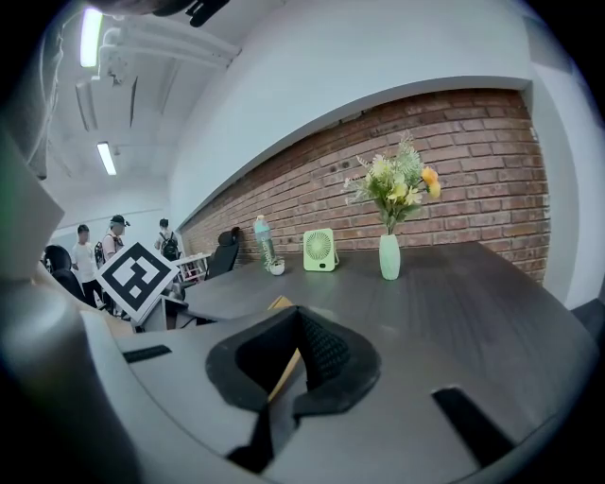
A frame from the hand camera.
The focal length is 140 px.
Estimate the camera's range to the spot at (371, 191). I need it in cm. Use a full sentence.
The spot at (371, 191) sits 30.4 cm from the camera.
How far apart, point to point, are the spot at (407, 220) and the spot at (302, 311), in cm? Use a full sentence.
The straight-line distance between the spot at (407, 220) and the spot at (302, 311) is 66.9 cm.
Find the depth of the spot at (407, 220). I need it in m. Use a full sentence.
From where the picture was taken, the spot at (407, 220) is about 0.551 m away.
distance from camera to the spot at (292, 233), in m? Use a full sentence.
From the lens, the spot at (292, 233) is about 0.944 m away.
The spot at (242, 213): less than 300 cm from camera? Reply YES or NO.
YES
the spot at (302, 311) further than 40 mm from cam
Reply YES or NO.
YES
